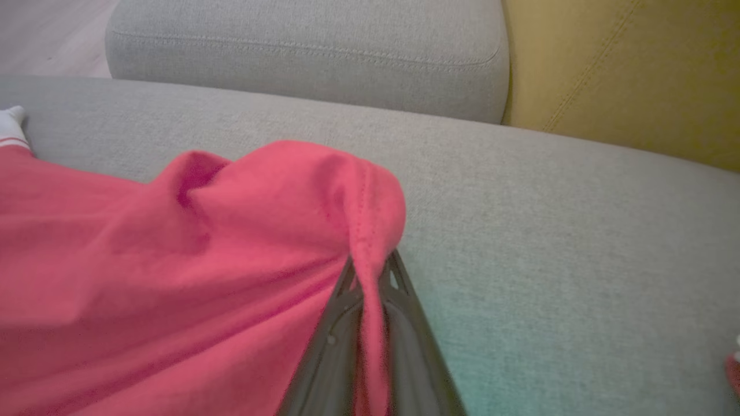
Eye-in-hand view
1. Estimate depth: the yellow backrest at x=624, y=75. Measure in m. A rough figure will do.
Approximately 0.25 m.
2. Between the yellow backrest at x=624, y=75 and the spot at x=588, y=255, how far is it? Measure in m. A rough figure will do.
Estimated: 0.21 m.
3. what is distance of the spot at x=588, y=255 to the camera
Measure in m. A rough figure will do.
Somewhere near 0.16 m.
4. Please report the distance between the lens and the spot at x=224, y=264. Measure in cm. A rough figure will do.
Close to 13 cm.
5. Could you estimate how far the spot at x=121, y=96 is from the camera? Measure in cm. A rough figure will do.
I'd say 24 cm.
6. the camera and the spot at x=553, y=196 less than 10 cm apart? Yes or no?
no
